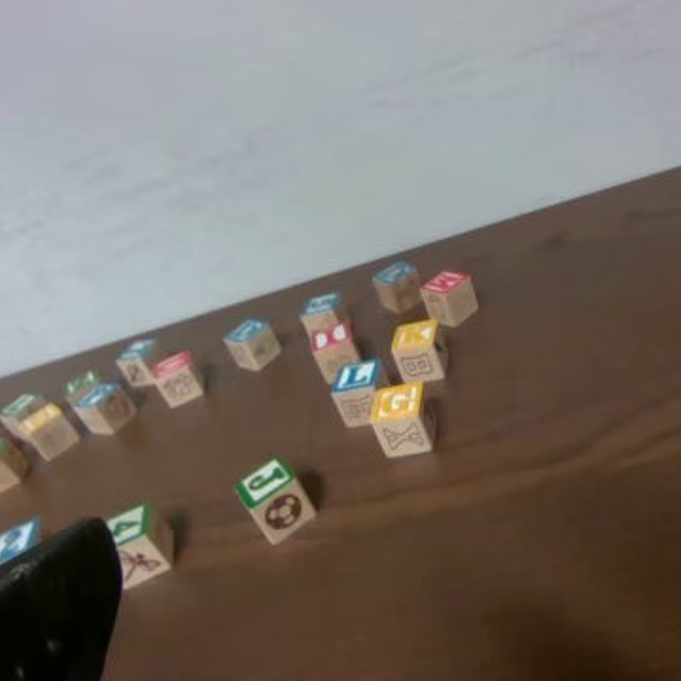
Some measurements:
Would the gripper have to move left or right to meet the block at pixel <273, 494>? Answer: Going by the photo, left.
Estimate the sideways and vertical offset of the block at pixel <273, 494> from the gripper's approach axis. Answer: It's 7.5 cm to the left and 14.1 cm down.
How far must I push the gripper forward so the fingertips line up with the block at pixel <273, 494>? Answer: 19.1 cm or so.
